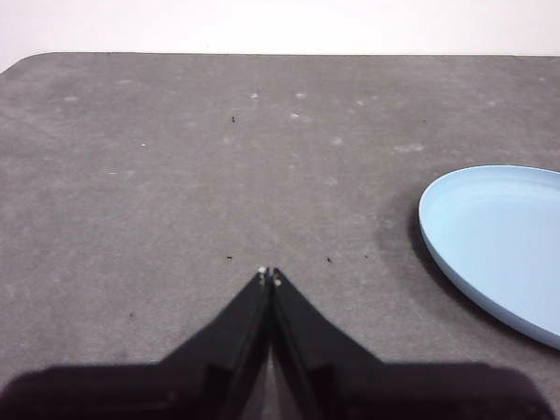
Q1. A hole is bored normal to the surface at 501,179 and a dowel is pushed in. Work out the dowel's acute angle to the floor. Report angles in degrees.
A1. 45

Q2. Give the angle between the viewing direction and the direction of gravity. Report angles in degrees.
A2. 54

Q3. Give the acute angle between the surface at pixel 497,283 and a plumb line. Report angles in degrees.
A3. 89

